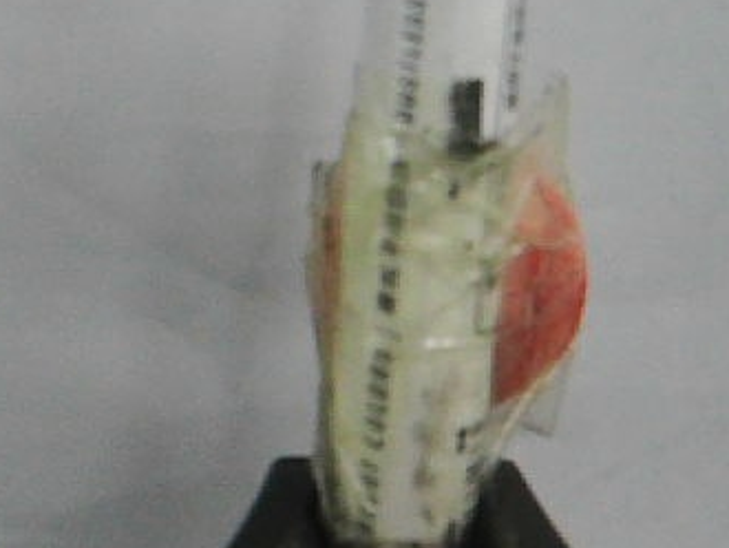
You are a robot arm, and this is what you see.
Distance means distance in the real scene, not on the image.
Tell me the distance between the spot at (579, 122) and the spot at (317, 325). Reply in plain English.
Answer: Around 5.6 centimeters.
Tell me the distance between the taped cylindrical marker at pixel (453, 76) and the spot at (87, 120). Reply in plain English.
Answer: Around 5.8 centimeters.
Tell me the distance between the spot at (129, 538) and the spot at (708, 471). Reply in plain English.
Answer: Around 8.6 centimeters.
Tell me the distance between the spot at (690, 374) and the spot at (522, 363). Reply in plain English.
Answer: Around 6.3 centimeters.
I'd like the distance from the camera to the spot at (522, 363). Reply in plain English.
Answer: That's 10.4 centimeters.
